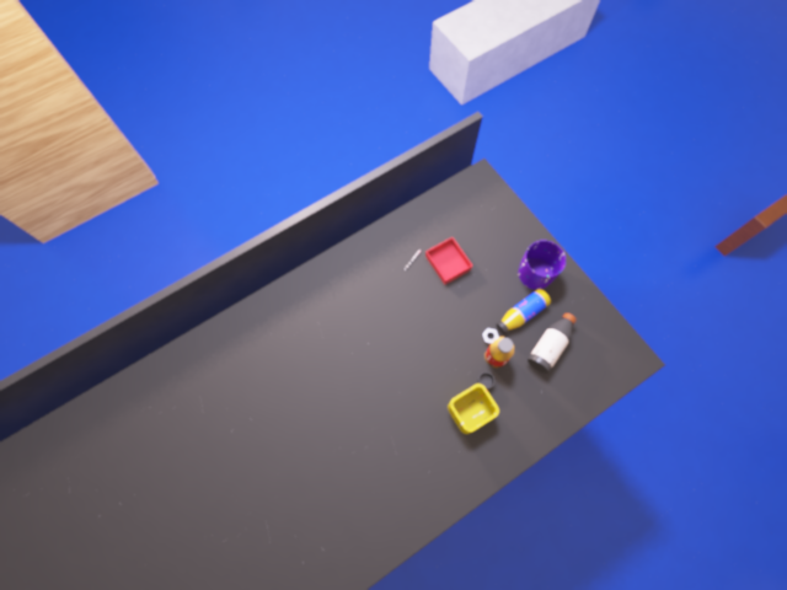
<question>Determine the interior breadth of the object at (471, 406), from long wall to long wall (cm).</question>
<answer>6.9 centimetres</answer>
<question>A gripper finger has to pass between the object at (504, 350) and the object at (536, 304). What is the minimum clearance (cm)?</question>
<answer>2.8 centimetres</answer>
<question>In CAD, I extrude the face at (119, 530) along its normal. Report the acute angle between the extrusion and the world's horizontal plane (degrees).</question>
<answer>90°</answer>
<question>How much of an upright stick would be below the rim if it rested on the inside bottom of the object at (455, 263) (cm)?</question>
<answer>2.6 centimetres</answer>
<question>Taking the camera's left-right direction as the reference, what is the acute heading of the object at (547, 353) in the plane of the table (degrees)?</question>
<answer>53°</answer>
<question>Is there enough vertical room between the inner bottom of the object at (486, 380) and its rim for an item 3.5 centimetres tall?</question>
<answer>no</answer>
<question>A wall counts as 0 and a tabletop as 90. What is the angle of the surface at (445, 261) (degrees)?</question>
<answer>90°</answer>
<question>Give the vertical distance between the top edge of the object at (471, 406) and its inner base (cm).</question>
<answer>5.5 centimetres</answer>
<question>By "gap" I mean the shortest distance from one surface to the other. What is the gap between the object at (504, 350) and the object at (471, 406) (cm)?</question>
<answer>6.4 centimetres</answer>
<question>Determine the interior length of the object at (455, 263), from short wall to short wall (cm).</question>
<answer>8.7 centimetres</answer>
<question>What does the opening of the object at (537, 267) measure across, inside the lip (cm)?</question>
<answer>9.0 centimetres</answer>
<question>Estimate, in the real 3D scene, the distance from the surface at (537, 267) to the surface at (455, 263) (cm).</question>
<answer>20.5 centimetres</answer>
